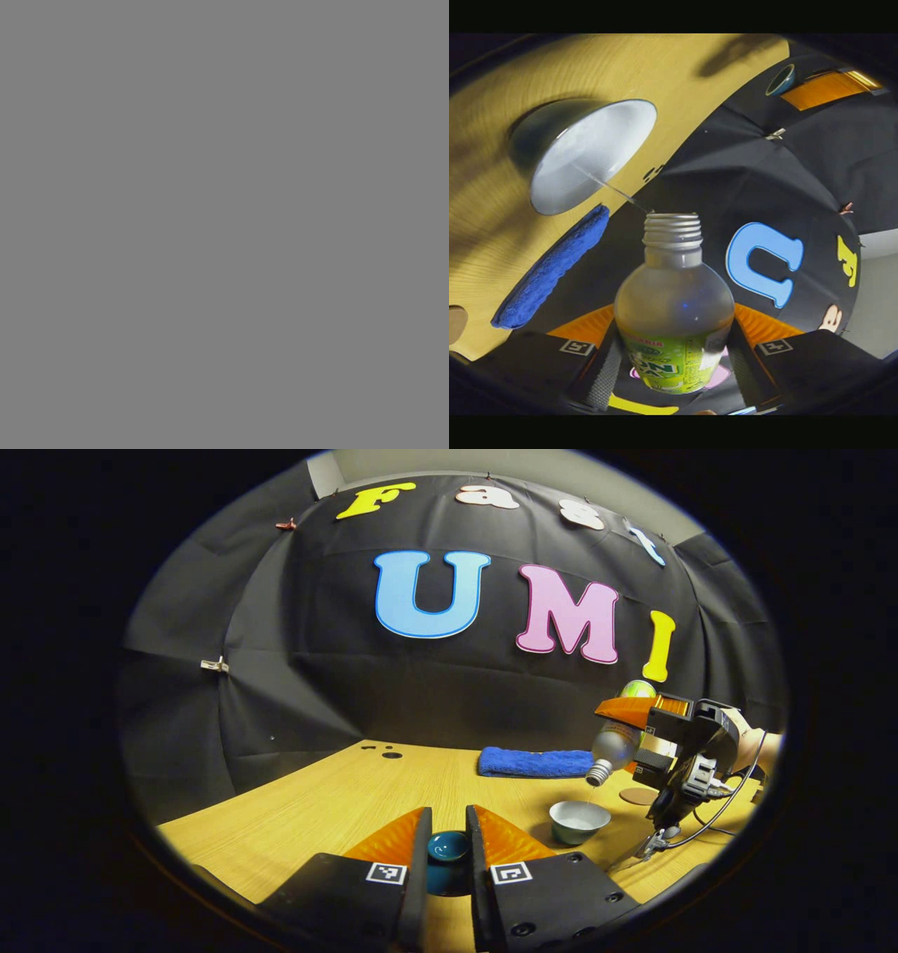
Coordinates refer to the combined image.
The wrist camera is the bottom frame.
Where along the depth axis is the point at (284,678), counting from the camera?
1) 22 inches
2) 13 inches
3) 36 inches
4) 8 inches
1
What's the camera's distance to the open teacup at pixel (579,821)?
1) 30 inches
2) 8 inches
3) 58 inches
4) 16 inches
2
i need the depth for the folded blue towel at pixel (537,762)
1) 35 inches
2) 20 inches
2
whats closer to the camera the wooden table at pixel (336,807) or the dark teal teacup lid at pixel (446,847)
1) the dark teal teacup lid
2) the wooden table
1
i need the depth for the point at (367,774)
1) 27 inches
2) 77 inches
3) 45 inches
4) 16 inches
4
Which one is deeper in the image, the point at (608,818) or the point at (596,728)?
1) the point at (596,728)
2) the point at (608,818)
1
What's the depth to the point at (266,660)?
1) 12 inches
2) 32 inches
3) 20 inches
3
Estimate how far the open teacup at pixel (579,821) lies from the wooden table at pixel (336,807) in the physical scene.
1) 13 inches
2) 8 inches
1
